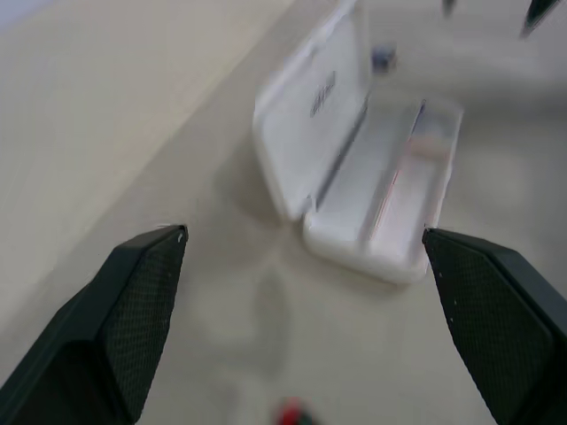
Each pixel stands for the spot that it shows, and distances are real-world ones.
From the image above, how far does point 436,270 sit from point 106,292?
82 mm

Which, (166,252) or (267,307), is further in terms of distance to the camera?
(267,307)

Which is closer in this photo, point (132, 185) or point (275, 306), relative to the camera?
point (275, 306)

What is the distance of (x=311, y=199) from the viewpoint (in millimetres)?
284

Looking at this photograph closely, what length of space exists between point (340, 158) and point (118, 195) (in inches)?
8.39

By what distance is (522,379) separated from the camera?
0.206 ft

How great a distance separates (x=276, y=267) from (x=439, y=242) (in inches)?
6.93

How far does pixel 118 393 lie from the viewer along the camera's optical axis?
0.06 metres

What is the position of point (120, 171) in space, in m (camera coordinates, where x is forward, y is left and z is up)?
(0.356, 0.167, 0.043)

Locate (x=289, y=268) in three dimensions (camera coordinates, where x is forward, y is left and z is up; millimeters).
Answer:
(260, -4, -41)

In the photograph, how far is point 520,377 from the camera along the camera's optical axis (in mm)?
63

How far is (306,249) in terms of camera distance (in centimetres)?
26.9

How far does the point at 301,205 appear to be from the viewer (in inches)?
10.93

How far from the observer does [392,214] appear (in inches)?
10.95

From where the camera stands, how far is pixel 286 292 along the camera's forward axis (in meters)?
0.25

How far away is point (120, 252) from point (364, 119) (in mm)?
313

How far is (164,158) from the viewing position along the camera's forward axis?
36.2cm

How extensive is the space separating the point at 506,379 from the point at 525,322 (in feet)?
0.04

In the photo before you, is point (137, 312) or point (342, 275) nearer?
point (137, 312)

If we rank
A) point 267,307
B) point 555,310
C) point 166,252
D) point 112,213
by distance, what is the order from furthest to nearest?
1. point 112,213
2. point 267,307
3. point 166,252
4. point 555,310

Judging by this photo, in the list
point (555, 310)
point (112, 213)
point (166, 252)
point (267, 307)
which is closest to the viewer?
point (555, 310)

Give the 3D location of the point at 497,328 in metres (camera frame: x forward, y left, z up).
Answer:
(0.069, -0.043, -0.023)

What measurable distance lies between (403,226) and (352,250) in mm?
49
